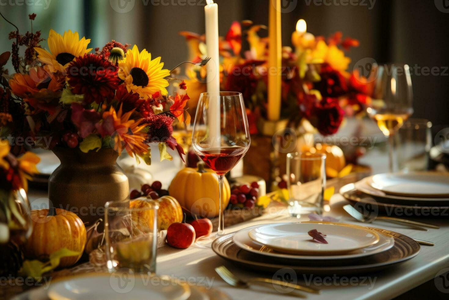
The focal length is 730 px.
The depth of the charger plate at pixel <319, 267> is 105 cm.
The distance from the camera to point <27, 125> is 115 cm.
When the gold fork at pixel <245, 283> and the wine glass with red wine at pixel <220, 140> are compared by camera distance, the farther is the wine glass with red wine.
In camera coordinates, the white dinner plate at pixel <269, 252> has a depth of 110 cm.
Seen from the camera, the brown stoneware vase at pixel <87, 182> lies at a depth of 117 cm.
Measured point to point, the wine glass with red wine at pixel <220, 140> and the white dinner plate at pixel <269, 252> are 24 cm apart.
From where the picture was taken, point <124, 77> is about 116 cm away.
